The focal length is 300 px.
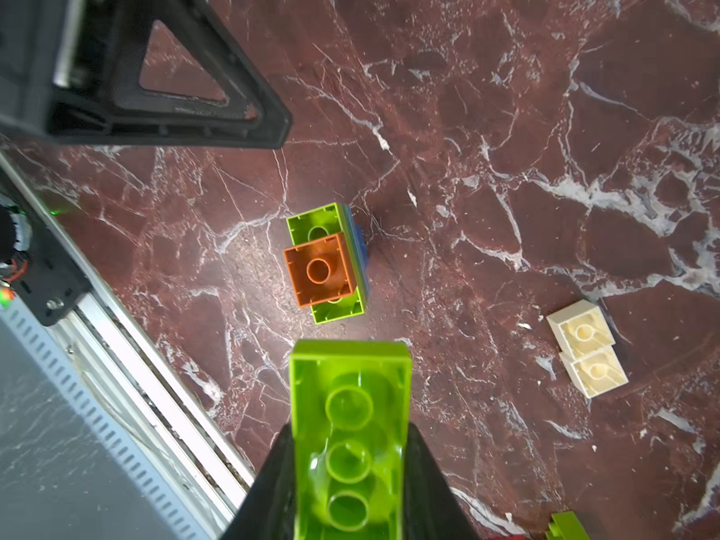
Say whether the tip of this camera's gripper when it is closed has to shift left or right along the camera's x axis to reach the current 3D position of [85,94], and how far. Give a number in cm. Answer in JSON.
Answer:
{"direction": "left", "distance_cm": 7.6}

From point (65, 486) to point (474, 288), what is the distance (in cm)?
51.1

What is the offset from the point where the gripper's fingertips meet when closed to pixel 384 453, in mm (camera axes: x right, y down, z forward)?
(10, -2, -11)

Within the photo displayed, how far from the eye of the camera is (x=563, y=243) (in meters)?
0.260

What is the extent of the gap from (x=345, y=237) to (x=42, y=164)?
0.349 m

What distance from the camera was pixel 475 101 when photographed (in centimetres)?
24.9

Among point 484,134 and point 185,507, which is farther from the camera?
point 185,507

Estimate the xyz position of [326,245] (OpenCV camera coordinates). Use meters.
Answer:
(-0.019, -0.013, 0.164)

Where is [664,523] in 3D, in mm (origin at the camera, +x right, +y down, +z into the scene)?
(274, 213, 290)

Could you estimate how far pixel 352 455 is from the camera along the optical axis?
84mm

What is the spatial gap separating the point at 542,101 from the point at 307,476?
0.287 metres

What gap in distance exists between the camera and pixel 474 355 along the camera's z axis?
0.283 meters

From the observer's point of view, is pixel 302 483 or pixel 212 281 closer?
pixel 302 483

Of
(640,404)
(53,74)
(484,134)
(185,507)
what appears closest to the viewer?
(53,74)

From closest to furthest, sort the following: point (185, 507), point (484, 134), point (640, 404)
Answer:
1. point (484, 134)
2. point (640, 404)
3. point (185, 507)

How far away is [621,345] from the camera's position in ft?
0.881

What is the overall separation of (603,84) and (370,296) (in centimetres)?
23.9

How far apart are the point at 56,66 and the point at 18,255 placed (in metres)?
0.352

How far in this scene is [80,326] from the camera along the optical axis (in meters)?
0.320

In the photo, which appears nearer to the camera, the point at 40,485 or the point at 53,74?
the point at 53,74

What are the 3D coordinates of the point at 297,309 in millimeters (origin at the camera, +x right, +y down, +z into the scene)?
(-61, 35, 293)

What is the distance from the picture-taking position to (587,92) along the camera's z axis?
240 millimetres

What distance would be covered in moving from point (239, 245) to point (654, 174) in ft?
1.154

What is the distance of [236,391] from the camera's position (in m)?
0.314

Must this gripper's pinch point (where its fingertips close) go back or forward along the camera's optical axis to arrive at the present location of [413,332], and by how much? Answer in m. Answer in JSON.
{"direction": "forward", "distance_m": 0.189}

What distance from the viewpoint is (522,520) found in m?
0.304

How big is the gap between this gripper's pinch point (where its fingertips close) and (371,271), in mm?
190
